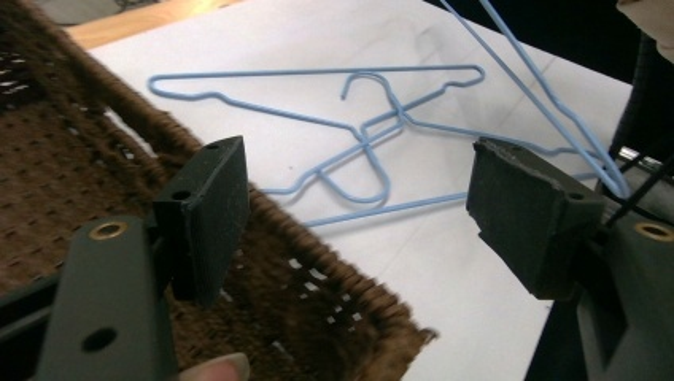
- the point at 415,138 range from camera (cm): 34.7
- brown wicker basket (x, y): 334,269
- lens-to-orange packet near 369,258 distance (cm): orange packet not found
